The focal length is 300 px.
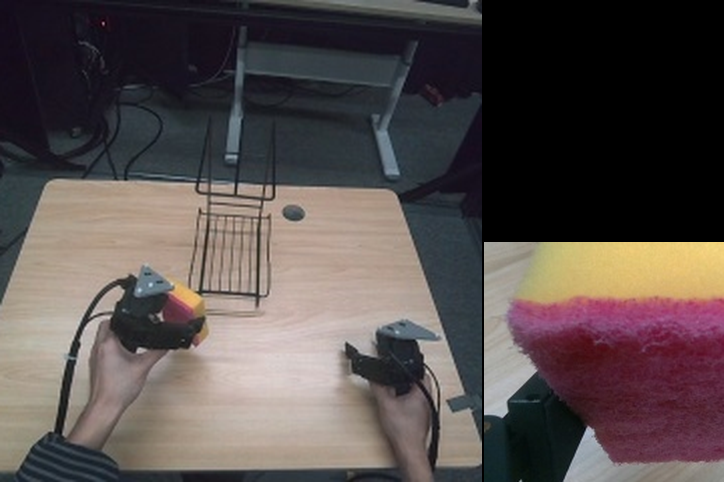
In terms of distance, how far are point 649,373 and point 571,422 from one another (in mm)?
42

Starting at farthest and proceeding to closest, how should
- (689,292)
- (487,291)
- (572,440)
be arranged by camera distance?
1. (487,291)
2. (572,440)
3. (689,292)

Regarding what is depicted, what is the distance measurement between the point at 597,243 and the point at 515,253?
27.4cm

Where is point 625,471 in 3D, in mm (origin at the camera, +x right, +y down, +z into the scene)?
(14, 68, 194)

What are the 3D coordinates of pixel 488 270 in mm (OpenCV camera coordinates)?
(-99, -81, 287)

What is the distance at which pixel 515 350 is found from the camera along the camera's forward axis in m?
0.244

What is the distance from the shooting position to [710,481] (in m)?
0.185

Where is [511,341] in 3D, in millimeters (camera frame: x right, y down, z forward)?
(-68, -16, 248)

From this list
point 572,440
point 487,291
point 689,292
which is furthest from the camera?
point 487,291

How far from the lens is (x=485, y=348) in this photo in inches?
9.73

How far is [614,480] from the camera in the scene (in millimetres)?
193

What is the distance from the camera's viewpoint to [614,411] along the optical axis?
6.7cm

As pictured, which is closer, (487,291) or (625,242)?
(625,242)

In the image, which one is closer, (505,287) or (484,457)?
(484,457)

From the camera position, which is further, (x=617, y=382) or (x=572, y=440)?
(x=572, y=440)

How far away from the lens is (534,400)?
0.241 feet

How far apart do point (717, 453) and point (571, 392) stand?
66 millimetres

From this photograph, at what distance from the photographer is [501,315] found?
261mm

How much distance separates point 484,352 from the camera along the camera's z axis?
0.245 m

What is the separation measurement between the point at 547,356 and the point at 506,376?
19.9 centimetres

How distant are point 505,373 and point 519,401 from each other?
170mm

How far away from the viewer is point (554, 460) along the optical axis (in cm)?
7.8
